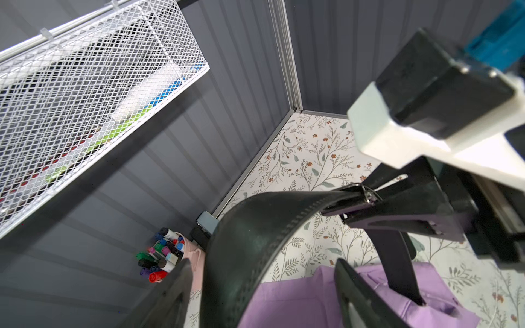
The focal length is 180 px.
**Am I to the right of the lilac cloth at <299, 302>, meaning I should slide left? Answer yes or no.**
No.

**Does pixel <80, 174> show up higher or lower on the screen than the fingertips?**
Higher.

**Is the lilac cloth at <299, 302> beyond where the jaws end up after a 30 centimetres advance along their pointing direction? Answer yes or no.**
No.

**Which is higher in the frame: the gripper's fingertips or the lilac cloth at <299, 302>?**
The gripper's fingertips.

